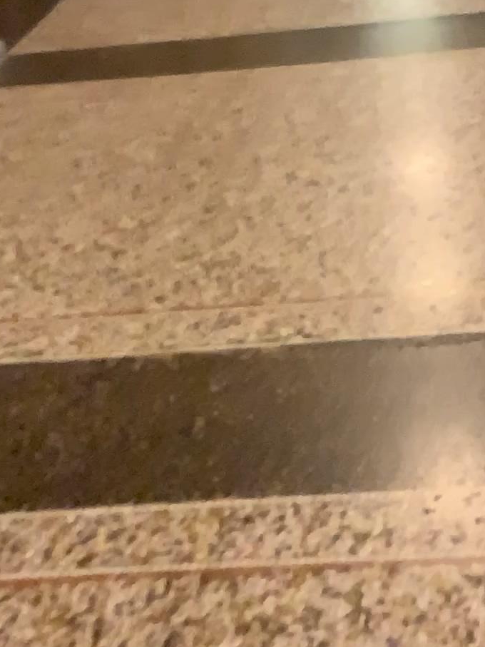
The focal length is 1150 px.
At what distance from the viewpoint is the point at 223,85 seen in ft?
14.1

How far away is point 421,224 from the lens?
2970 millimetres

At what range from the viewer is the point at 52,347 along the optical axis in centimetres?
266

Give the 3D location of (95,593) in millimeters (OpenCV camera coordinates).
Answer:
(-239, 438, 1917)

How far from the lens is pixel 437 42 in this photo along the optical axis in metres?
4.46

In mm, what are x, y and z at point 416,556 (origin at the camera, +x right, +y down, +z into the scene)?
(281, 375, 1874)

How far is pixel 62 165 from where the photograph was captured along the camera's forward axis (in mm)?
3729

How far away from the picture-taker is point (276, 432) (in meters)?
2.25

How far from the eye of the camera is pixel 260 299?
8.95ft

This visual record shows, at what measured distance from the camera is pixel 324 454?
7.08 feet

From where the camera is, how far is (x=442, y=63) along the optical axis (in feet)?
13.9

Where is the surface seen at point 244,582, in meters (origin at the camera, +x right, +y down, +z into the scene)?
(0.00, 0.42, 1.89)
